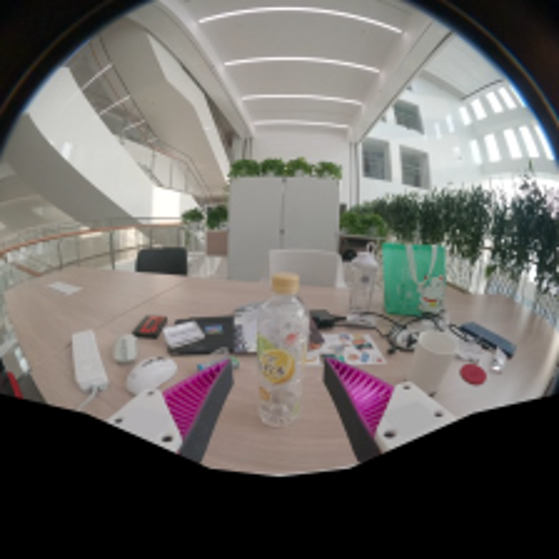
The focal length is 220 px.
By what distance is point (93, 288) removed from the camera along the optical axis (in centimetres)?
84.7

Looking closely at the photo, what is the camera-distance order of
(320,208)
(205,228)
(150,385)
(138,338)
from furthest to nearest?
(205,228), (320,208), (138,338), (150,385)

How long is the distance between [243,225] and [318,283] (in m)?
2.235

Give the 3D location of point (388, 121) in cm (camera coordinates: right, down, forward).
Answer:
(397.9, -578.9, 562.8)

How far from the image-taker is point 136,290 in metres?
0.872

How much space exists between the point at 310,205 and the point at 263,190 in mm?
711

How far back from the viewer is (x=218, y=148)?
239.68 inches

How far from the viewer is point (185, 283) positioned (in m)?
1.040

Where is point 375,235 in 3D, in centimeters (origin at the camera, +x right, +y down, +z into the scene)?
(144.6, -64.5, 303.6)

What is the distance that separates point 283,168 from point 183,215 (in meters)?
1.724

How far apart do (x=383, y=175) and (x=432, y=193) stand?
4.431 metres

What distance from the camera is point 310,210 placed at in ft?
9.722

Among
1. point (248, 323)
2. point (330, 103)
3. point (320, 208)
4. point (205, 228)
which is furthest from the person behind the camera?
point (330, 103)

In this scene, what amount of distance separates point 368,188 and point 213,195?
5.452m

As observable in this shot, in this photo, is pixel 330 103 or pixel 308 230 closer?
pixel 308 230

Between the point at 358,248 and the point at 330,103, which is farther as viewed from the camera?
the point at 330,103

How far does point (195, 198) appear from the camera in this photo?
6121mm

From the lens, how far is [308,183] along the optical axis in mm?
2883

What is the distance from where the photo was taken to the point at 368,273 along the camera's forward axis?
0.649 metres

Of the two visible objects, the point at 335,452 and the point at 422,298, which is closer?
the point at 335,452

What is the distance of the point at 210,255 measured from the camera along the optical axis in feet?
10.960

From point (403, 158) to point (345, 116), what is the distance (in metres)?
2.619

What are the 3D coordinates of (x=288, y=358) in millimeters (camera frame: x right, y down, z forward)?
(9, 89, 233)
